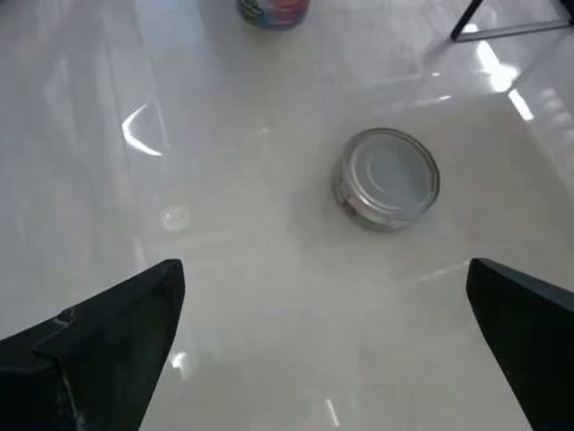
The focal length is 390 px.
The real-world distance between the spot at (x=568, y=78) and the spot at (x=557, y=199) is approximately 0.174m.
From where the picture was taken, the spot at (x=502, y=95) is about 0.418m away.
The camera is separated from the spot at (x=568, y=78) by 0.445m.
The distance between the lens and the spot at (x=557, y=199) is 0.375m.
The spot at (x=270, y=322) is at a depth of 0.288m.
